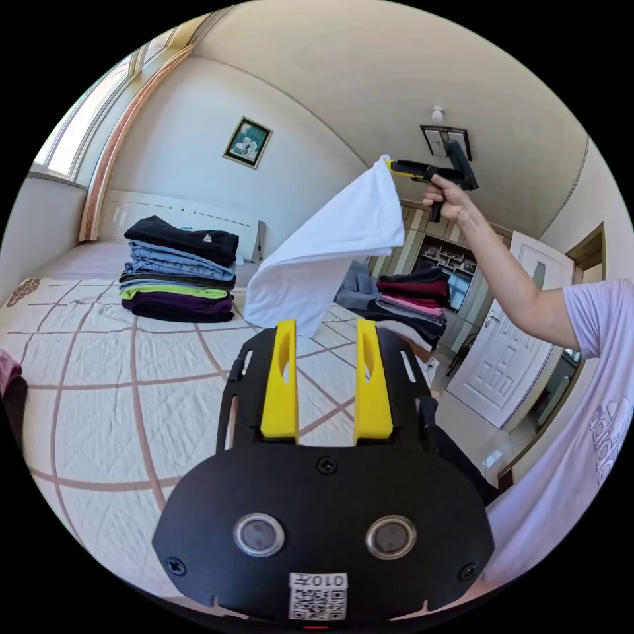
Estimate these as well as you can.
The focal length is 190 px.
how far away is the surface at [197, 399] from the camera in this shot Approximately 24 cm.
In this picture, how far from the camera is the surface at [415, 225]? Approximately 316 cm.
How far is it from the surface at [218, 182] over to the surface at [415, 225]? Approximately 352 cm.
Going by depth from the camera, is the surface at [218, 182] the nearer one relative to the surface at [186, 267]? No.
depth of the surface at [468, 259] Approximately 274 cm.
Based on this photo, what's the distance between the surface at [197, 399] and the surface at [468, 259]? Approximately 418 cm.
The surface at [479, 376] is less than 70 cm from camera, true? No.
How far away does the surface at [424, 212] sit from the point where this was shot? Approximately 299 cm.
